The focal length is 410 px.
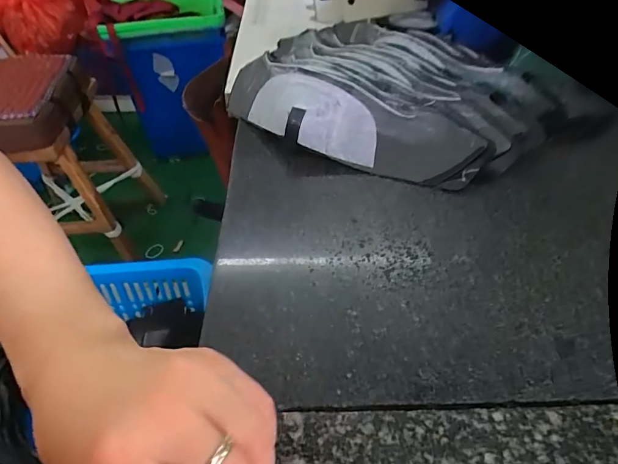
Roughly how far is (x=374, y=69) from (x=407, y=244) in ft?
0.58

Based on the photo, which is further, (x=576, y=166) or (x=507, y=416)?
(x=576, y=166)

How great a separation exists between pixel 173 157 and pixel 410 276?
1.53m

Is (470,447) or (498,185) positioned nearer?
(470,447)

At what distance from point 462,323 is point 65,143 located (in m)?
1.09

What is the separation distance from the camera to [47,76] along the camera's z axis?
1.00 metres

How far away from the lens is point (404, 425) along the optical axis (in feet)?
0.73

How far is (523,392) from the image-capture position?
0.768 feet

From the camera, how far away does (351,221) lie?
0.33 metres

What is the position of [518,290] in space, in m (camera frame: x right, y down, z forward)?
(0.140, 0.039, 0.278)

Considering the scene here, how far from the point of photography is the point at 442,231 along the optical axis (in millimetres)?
314

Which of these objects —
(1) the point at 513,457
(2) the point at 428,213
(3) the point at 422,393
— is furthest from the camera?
(2) the point at 428,213

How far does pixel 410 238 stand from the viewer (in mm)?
311

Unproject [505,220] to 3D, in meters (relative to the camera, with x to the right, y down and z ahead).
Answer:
(0.152, -0.009, 0.321)

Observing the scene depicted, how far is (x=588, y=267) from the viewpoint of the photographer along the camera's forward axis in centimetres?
28.8

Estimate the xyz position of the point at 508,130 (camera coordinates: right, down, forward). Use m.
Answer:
(0.172, -0.087, 0.357)

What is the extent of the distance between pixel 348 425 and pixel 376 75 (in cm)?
29.2

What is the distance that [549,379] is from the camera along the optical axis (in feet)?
0.78

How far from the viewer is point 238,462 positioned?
0.16 metres

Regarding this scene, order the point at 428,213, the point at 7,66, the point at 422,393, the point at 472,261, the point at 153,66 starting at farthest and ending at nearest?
the point at 153,66, the point at 7,66, the point at 428,213, the point at 472,261, the point at 422,393

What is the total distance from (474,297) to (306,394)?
131mm

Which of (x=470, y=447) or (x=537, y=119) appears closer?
(x=470, y=447)

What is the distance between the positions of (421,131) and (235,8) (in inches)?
68.45
